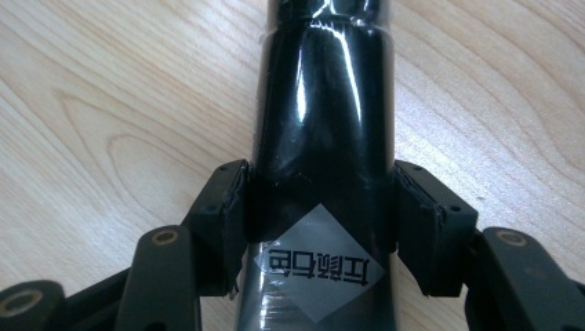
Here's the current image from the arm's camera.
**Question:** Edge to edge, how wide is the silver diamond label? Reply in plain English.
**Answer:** Just about 0.9 inches.

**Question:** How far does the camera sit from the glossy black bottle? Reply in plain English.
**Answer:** Approximately 3.0 inches.

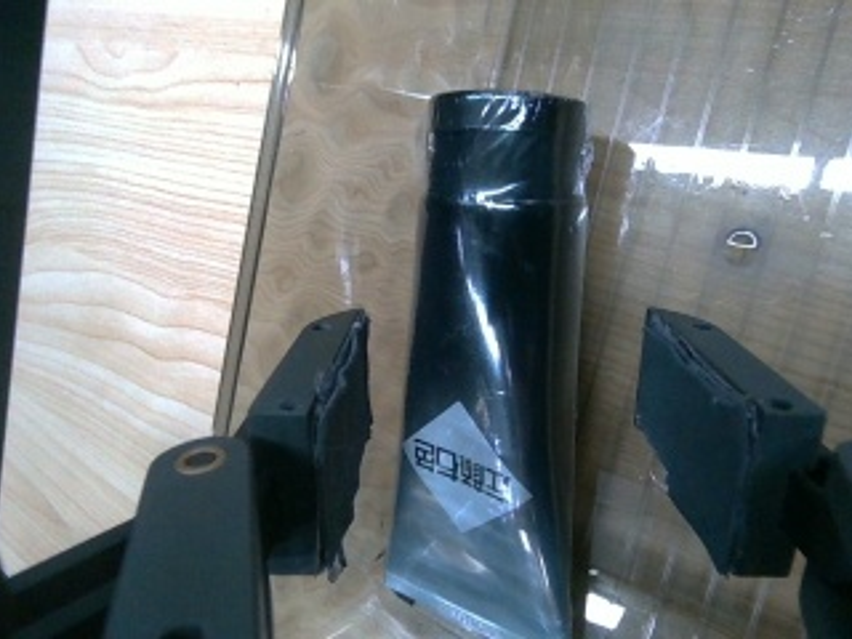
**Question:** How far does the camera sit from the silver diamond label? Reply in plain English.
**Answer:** Approximately 5.7 inches.

